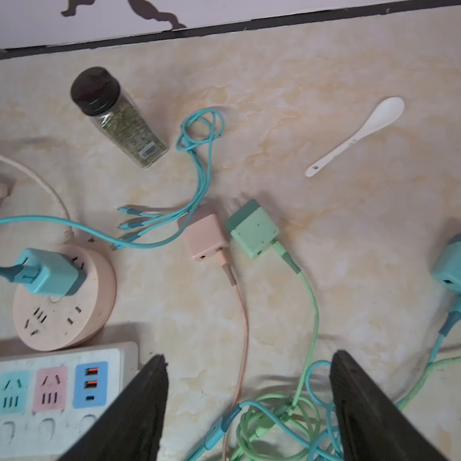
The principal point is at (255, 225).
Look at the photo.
(1) I'm trying to figure out where the white power strip is compared to the tips of the gripper fingers. Can you give me x, y, z in centimetres? The axes follow the camera: x forward, y right, z down.
Solution: (15.0, -22.2, 11.7)
(2) With axes x forward, y right, z down, give the vector in centimetres that goes from the camera to the teal plug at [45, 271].
Solution: (22.9, -18.0, 4.4)
